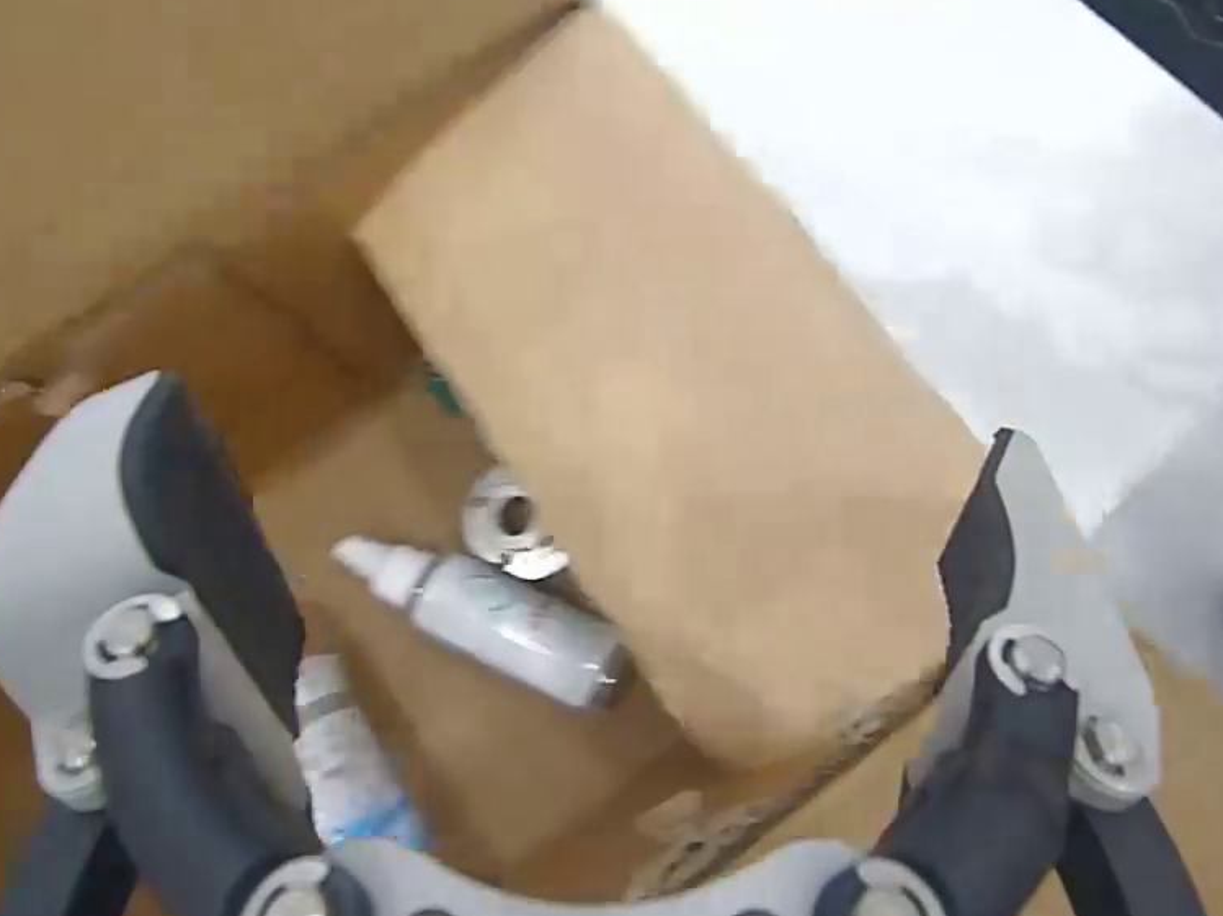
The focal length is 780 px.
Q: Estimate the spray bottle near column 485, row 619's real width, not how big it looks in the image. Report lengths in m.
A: Roughly 0.038m
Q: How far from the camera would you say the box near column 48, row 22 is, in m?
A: Roughly 0.211m
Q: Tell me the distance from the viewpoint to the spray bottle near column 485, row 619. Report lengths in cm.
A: Roughly 33.2cm
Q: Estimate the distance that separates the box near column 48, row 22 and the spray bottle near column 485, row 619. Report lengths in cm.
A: Roughly 25.7cm
